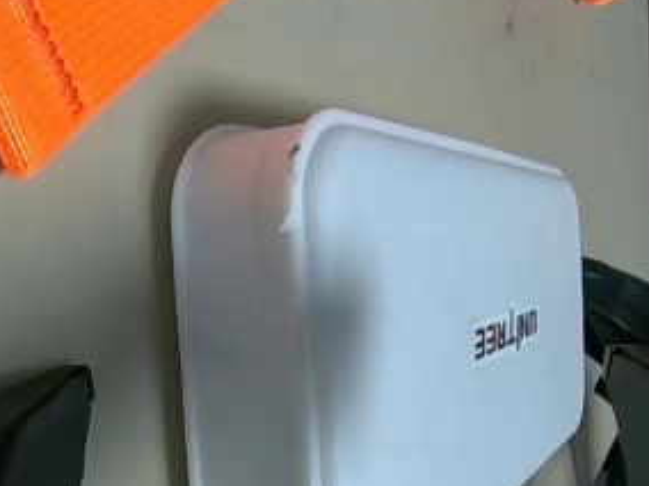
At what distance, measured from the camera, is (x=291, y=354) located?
0.446 feet

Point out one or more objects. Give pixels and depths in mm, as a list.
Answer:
- case (375, 363): 149 mm

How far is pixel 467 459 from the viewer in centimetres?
18.6

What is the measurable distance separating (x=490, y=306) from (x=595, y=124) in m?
0.33

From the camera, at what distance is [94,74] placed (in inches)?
5.43

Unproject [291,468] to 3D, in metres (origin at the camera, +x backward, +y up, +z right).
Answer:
(-0.136, -0.035, -0.005)

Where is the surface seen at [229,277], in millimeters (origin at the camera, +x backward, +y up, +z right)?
(-142, -6, -15)

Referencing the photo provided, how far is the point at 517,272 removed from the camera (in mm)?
220

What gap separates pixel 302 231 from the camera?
0.14m

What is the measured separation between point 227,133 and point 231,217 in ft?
0.07

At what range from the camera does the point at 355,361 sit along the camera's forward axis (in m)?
0.14

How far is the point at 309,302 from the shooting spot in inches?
5.34

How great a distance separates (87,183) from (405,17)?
148 millimetres

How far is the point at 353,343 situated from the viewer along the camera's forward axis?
14.3 centimetres
